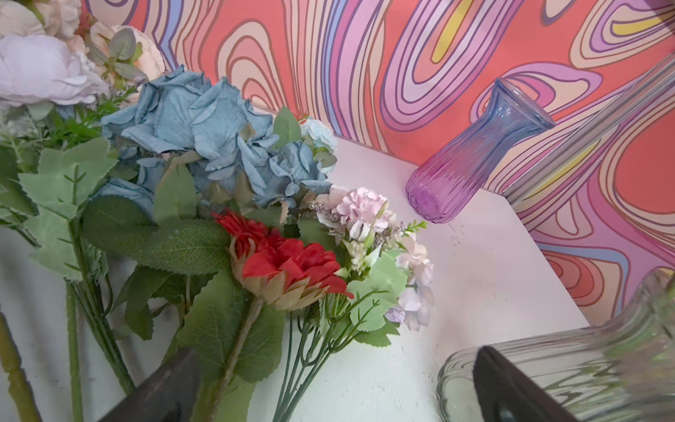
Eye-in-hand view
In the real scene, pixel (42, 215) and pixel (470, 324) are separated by 0.460 metres, point to point.
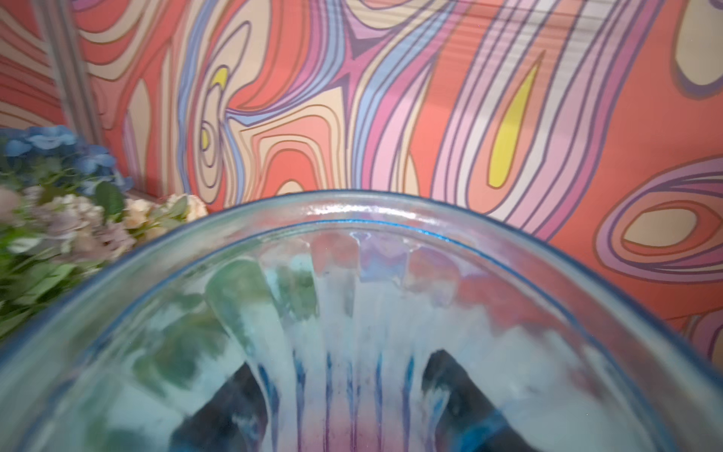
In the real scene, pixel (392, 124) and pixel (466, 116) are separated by 0.097 metres, point to point.
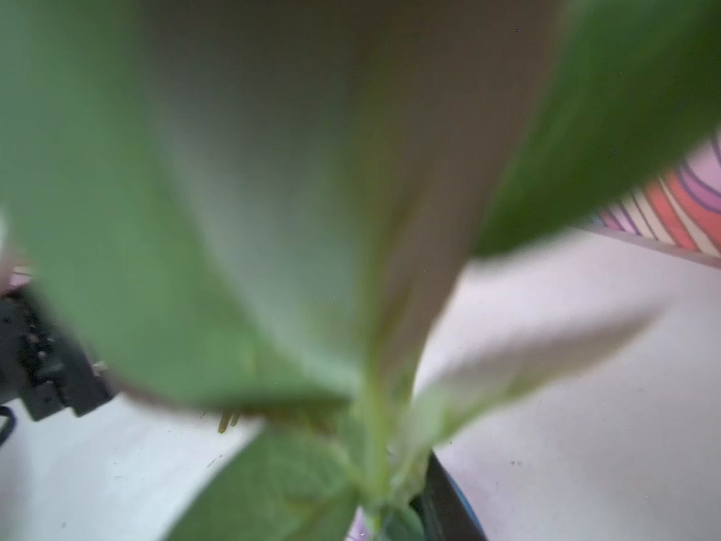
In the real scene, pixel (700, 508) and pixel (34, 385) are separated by 0.462 metres, point to point.
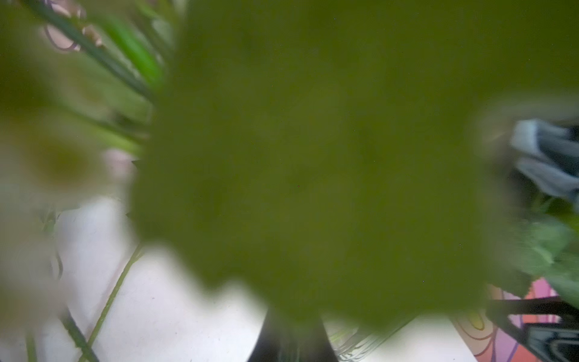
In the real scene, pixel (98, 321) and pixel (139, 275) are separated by 0.049 metres, point to point.
